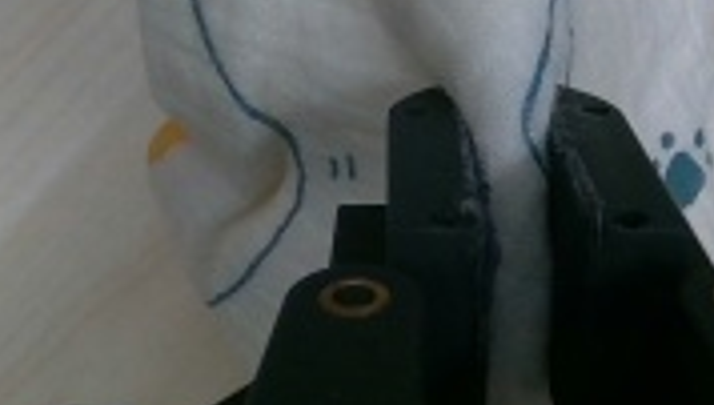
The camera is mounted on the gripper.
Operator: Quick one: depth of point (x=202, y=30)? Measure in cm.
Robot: 12.0
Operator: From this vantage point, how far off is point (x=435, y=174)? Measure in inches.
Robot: 3.4
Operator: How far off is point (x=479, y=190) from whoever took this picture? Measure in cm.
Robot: 9.1
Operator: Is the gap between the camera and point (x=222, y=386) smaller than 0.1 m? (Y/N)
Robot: N
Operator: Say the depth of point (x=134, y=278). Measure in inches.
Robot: 7.9
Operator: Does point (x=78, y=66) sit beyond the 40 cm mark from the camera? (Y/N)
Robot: N
